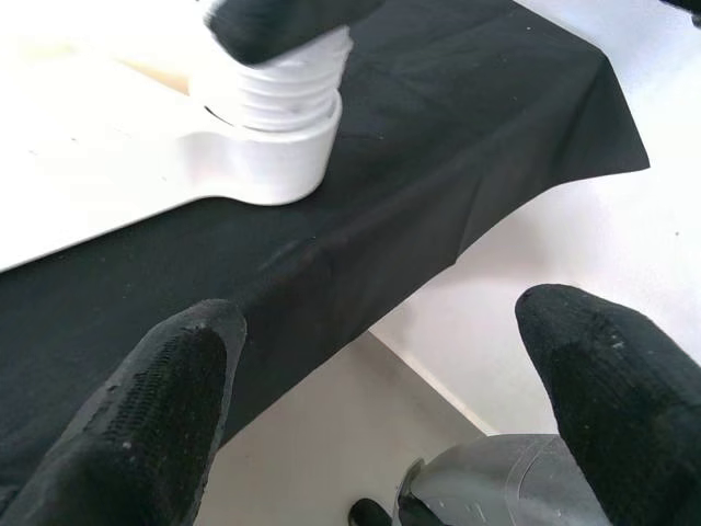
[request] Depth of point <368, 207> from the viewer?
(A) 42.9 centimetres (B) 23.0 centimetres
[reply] B
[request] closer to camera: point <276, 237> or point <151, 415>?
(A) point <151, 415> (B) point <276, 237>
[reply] A
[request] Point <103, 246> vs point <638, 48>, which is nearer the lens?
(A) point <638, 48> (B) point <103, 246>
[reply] B
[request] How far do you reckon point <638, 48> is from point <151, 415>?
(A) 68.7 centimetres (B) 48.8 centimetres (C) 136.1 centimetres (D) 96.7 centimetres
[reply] B
